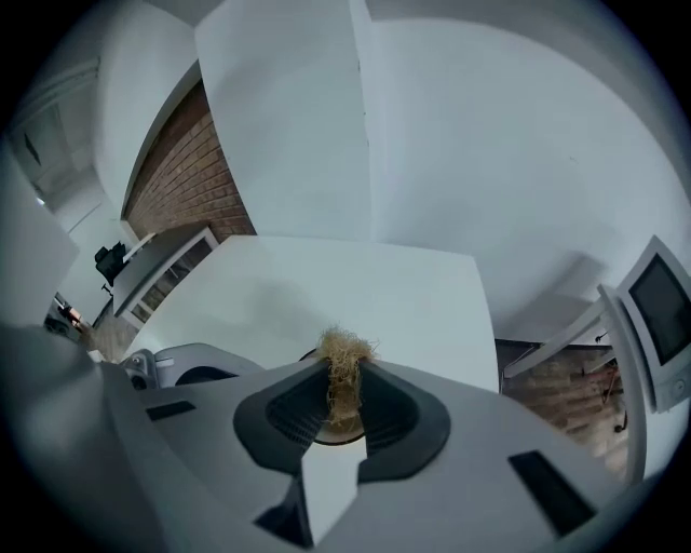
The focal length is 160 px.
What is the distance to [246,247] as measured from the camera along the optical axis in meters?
0.472

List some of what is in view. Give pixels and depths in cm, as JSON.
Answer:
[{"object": "scrubber", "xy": [343, 367], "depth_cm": 10.0}]

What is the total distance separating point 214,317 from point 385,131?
1.950ft

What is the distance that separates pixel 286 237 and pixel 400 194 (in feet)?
1.190

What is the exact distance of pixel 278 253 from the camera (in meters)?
0.427

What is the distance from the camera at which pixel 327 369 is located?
9.7 cm

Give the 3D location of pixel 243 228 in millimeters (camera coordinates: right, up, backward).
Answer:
(-583, 269, -822)

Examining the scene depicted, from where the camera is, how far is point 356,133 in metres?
0.239

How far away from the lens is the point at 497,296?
55.6 cm

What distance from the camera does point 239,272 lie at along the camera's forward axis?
38.9 cm

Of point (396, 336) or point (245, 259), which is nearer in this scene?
point (396, 336)

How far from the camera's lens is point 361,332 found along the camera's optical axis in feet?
0.841

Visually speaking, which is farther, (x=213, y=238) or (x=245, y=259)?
(x=213, y=238)

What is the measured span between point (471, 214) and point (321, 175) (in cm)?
43.2

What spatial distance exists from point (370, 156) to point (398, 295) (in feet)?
0.892

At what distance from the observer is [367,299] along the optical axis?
0.299m

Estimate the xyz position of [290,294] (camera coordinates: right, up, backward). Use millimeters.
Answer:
(-113, -38, -324)

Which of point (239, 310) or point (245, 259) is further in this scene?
point (245, 259)
